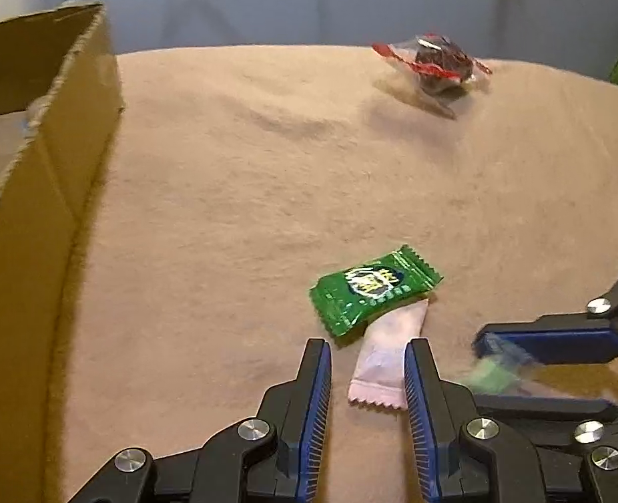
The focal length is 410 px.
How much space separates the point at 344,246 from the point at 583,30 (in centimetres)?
85.8

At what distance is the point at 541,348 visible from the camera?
0.124 metres

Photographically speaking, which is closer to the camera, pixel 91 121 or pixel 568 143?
pixel 91 121

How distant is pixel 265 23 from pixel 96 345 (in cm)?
63.2

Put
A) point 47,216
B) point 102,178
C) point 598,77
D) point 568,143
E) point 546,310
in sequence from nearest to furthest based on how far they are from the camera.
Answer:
point 47,216, point 546,310, point 102,178, point 568,143, point 598,77

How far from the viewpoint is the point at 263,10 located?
59.3 cm

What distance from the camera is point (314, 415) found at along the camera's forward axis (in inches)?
3.44

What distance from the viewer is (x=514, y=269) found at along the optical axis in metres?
0.167

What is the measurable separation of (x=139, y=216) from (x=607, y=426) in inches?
7.34

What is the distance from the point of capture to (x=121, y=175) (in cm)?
17.9

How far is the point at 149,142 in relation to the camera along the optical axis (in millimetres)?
192

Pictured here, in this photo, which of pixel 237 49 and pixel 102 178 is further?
pixel 237 49

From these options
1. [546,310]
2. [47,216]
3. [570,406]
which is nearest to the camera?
[570,406]

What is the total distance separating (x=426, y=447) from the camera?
0.075 meters

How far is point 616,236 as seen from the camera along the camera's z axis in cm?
18.3

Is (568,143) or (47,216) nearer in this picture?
(47,216)

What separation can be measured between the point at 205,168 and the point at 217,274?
0.189 feet

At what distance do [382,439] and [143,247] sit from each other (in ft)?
0.381

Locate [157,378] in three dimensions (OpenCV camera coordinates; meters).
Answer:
(-0.053, 0.043, 0.129)

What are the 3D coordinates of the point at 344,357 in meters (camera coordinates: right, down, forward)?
(0.012, 0.037, 0.140)

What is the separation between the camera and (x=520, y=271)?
0.166 m

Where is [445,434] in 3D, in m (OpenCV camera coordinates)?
(0.027, 0.038, 0.076)

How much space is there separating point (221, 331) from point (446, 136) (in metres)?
0.159
